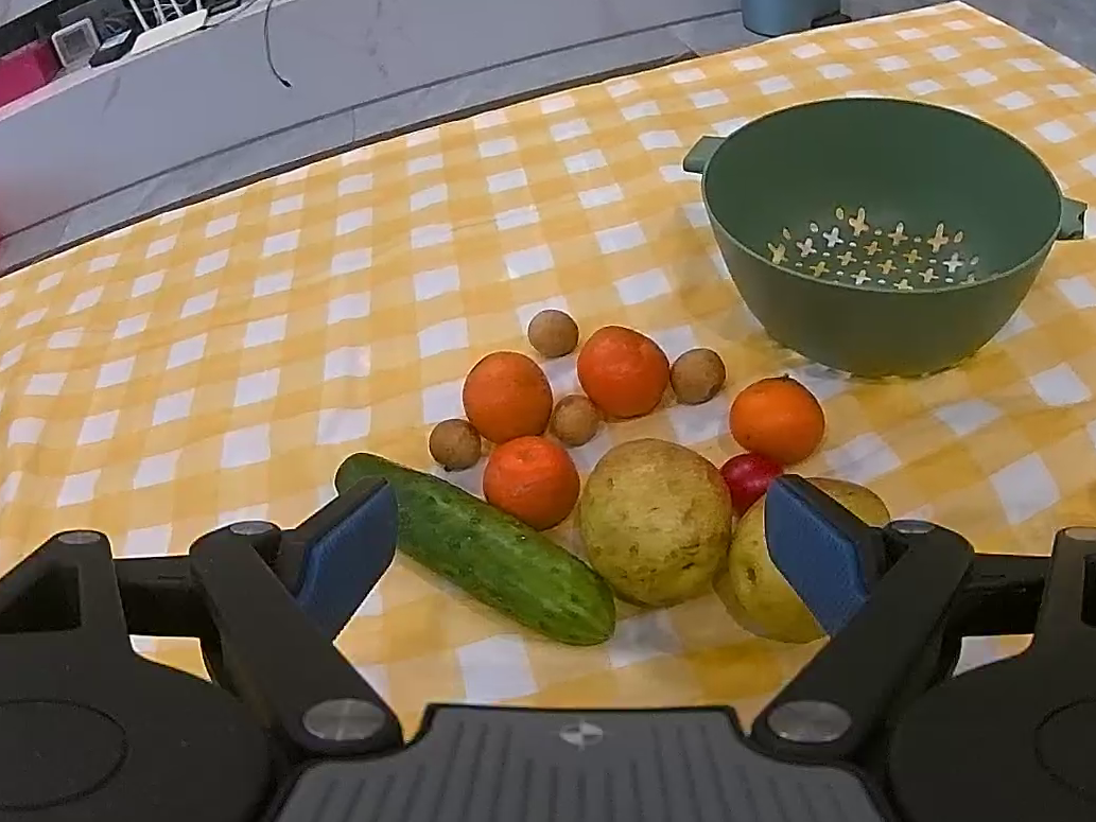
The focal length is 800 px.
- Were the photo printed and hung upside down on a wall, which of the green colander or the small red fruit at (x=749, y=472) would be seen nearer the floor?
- The green colander
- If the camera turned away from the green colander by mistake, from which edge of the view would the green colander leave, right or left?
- Right
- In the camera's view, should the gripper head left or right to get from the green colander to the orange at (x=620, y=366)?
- Left
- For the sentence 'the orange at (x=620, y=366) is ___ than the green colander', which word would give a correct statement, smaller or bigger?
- Smaller
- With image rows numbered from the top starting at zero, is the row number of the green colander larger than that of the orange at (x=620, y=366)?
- No
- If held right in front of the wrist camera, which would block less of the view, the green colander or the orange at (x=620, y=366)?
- The orange
